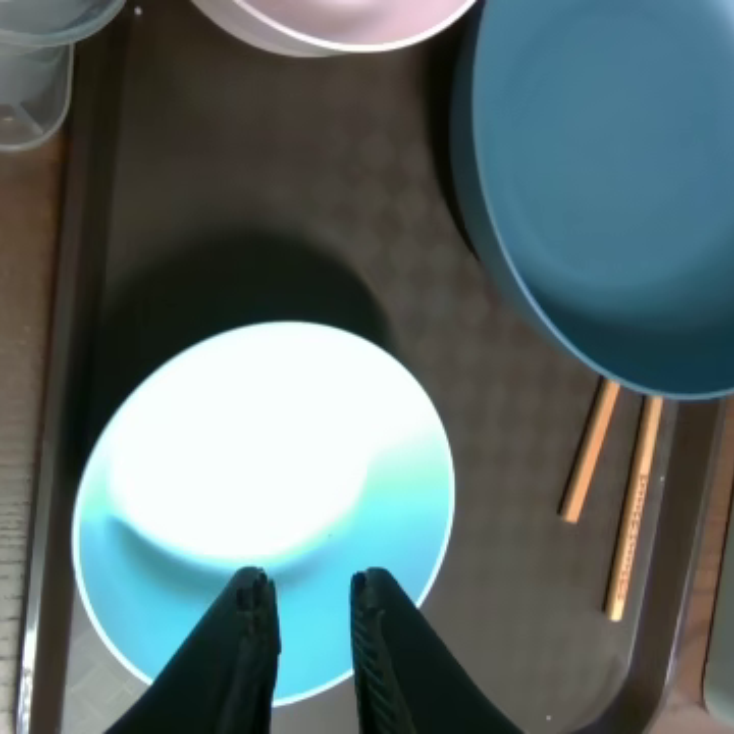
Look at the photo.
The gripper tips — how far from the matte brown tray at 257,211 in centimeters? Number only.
16.5

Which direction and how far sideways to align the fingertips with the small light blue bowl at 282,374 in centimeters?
left by 0.8

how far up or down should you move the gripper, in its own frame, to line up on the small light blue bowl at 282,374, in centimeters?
down by 3.2

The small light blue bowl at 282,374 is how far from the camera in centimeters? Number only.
23.3

